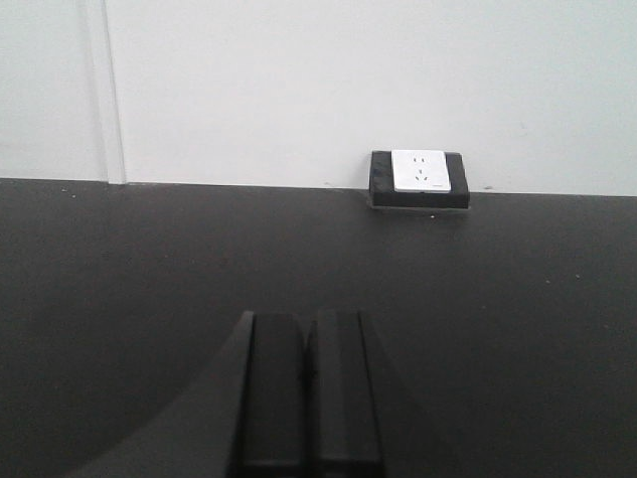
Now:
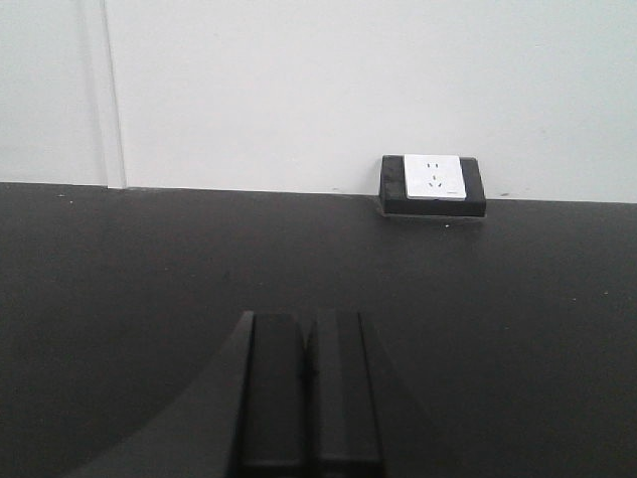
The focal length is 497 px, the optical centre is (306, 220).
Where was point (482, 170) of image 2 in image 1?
[466, 164]
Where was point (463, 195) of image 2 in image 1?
[448, 188]
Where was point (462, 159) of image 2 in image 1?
[447, 154]
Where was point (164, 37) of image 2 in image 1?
[162, 38]
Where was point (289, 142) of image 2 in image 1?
[282, 138]
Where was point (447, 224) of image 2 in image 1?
[433, 216]
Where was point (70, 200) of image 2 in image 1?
[73, 195]
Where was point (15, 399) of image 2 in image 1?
[30, 372]
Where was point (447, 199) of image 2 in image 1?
[432, 192]
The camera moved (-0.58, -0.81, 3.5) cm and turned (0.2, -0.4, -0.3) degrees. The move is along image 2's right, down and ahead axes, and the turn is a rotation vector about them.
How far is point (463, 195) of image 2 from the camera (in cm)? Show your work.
Match in image 1: (448, 188)
Lens distortion: small
Corrected for the turn = (448, 188) rotated by (-0.2, 0.4, 0.3) degrees = (452, 190)
Disparity in x = 452 - 463 = -11 px
Pixels from centre = 452 - 306 = 146 px
Depth = (focal length × move right - pixels from centre × move ahead) / disparity = (497 × (-0.58) - 146 × 3.5) / (-11) = (-288.26 - 511) / (-11) = -799.26 / (-11) = 72.7 cm
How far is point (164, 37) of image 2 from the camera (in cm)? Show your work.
Match in image 1: (162, 38)
Lens distortion: small
Corrected for the turn = (162, 38) rotated by (-0.2, 0.4, 0.3) degrees = (167, 40)
Disparity in x = 167 - 164 = 3 px, too small to triangulate
Depth by eye ≈ 73.3 cm
